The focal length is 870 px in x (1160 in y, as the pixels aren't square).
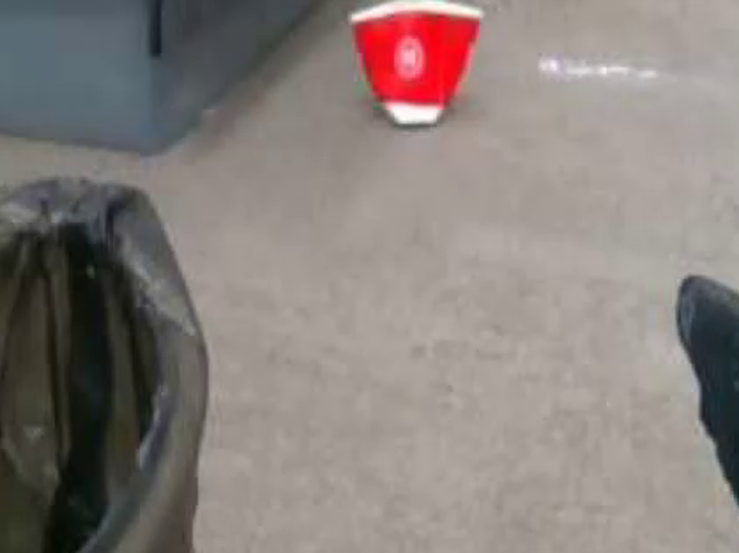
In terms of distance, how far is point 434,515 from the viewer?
2.009ft

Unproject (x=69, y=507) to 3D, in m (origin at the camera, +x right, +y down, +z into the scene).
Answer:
(-0.138, 0.081, 0.383)

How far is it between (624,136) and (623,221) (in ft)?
0.566

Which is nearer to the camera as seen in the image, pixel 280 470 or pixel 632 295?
pixel 280 470

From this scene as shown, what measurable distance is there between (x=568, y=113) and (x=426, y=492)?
1.892 ft

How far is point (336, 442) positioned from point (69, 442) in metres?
0.322

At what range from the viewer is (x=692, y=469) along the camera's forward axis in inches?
25.48

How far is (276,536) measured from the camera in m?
0.594

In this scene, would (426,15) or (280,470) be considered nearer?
(280,470)

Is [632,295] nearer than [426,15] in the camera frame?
Yes

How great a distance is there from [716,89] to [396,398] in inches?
25.25

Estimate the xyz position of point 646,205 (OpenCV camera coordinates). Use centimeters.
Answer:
(27.3, -5.2, 93.5)

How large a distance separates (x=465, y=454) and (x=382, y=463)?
61 millimetres

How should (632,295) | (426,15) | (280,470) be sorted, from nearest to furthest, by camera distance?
(280,470) < (632,295) < (426,15)

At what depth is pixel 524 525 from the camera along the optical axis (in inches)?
23.80

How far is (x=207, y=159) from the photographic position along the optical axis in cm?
103.4

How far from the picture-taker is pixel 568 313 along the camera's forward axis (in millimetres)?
795

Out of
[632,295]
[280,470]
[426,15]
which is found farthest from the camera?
[426,15]

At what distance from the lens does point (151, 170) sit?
3.319 ft

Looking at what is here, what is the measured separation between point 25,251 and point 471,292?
530mm

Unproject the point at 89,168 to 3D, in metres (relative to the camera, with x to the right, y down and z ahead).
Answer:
(-0.341, -0.098, 1.025)

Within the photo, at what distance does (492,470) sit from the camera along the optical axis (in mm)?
647

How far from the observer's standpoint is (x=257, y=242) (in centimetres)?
89.1
